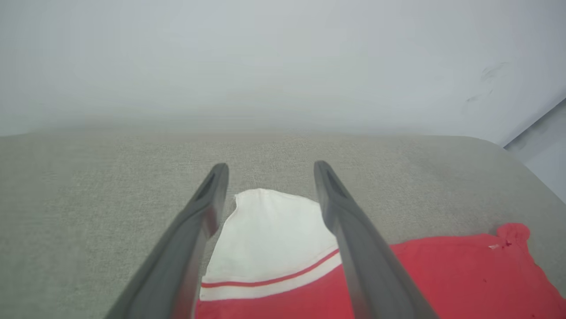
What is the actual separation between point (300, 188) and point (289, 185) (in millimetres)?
14

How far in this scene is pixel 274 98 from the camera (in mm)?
508

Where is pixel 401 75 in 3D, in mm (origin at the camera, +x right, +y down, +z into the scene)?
(301, -193, 538)

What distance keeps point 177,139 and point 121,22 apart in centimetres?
21.6

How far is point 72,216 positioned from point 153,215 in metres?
0.081

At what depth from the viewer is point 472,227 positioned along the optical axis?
1.003 feet

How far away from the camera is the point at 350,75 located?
0.507m

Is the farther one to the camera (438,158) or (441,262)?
(438,158)

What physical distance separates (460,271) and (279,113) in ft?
1.443

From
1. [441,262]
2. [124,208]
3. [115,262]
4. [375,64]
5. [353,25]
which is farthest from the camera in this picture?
[375,64]

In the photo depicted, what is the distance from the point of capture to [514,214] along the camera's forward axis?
1.146 ft

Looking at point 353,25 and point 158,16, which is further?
point 353,25

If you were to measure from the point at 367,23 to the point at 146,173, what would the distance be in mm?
471

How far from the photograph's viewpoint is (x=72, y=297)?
0.564 ft

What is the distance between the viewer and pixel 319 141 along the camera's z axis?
1.290 feet

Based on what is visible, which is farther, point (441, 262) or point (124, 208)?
point (441, 262)

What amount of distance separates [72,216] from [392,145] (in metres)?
0.493

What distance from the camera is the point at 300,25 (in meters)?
0.404

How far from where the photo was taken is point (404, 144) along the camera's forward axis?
43.9cm

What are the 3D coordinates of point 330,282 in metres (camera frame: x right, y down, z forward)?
(0.049, 0.131, 0.216)

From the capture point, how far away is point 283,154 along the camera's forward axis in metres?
0.347

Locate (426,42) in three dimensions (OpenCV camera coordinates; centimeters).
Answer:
(33.3, -25.2, 48.6)

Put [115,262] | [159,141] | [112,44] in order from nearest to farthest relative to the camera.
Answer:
1. [115,262]
2. [159,141]
3. [112,44]
